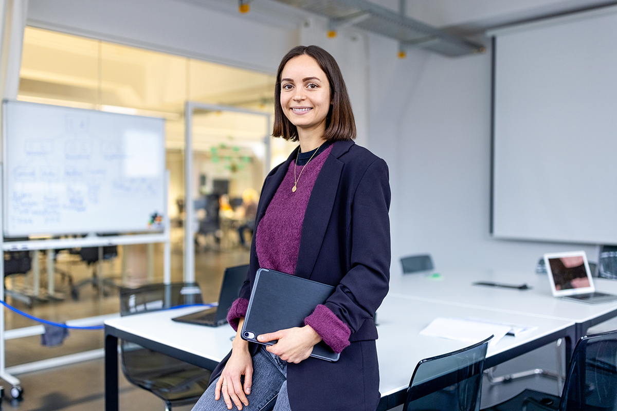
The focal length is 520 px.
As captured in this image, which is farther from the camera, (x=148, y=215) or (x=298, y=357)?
(x=148, y=215)

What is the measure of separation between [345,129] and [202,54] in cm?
426

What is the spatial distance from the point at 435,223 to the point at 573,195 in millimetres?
1848

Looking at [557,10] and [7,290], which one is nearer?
[7,290]

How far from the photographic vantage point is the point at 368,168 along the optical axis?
4.23 feet

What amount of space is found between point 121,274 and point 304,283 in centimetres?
404

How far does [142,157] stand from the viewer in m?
4.57

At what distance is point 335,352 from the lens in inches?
48.1

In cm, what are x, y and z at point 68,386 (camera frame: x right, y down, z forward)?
(-166, 125, 362)

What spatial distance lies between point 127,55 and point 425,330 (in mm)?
3866

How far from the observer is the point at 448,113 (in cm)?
676

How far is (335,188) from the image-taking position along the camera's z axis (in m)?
1.30

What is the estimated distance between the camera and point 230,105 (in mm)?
5672

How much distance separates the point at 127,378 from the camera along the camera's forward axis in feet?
8.25

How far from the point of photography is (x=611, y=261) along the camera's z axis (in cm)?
408

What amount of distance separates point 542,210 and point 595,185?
603 millimetres

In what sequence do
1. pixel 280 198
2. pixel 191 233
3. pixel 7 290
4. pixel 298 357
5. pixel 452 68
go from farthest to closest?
pixel 452 68
pixel 191 233
pixel 7 290
pixel 280 198
pixel 298 357

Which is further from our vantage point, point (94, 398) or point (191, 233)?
point (191, 233)

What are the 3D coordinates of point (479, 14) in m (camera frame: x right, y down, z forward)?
(1.89, -2.11, 5.78)

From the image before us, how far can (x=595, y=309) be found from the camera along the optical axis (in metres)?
2.70

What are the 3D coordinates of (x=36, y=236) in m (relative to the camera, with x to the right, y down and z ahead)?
(-2.13, 0.24, 4.09)

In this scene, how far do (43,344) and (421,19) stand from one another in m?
5.25

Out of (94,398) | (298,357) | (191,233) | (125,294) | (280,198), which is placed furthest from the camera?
(191,233)
